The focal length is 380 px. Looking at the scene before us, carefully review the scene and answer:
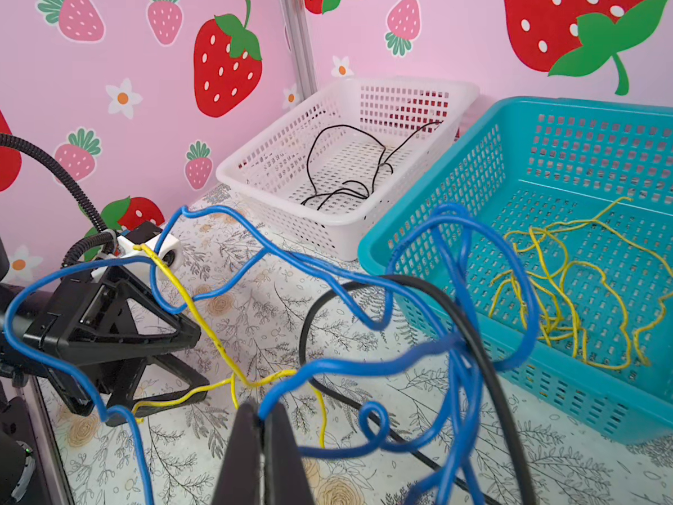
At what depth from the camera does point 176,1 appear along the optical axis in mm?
584

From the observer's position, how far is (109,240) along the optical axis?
0.275 m

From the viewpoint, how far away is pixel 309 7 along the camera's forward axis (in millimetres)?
755

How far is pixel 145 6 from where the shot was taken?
0.547 metres

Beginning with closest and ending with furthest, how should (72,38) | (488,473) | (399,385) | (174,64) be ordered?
(488,473)
(399,385)
(72,38)
(174,64)

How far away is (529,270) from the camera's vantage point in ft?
1.552

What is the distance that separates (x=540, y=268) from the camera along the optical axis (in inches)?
18.57

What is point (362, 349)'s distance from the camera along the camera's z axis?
43.2cm

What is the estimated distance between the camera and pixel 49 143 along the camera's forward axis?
51.3cm

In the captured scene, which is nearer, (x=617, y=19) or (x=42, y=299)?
(x=42, y=299)

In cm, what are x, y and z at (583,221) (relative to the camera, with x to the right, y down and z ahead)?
(27.5, -3.8, 49.7)

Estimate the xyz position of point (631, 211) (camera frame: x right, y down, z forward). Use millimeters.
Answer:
(335, -50, 516)

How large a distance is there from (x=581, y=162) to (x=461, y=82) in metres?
0.191

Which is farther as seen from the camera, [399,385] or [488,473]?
[399,385]

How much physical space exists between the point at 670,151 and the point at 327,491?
0.485m

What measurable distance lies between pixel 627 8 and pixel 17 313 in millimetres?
692

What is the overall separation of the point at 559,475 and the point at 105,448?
41.3cm
